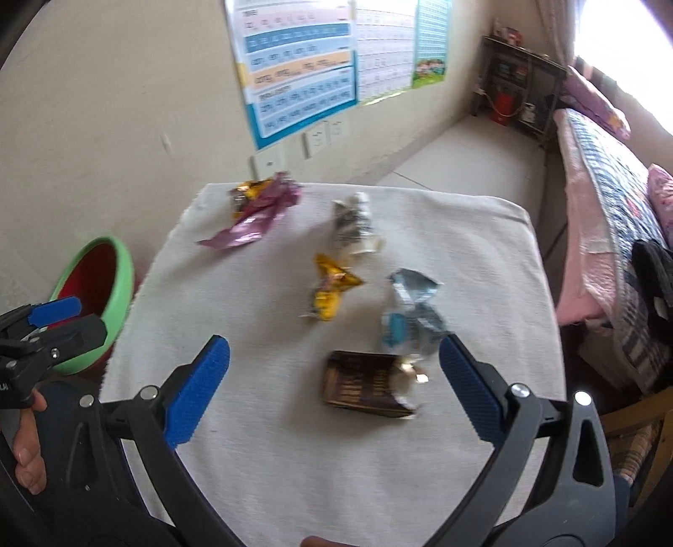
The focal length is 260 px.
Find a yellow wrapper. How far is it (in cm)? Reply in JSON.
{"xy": [335, 280], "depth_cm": 23.5}
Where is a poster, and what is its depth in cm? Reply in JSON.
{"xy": [293, 50], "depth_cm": 44.9}
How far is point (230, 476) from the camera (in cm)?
16.0
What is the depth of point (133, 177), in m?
0.360
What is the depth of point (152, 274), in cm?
29.1
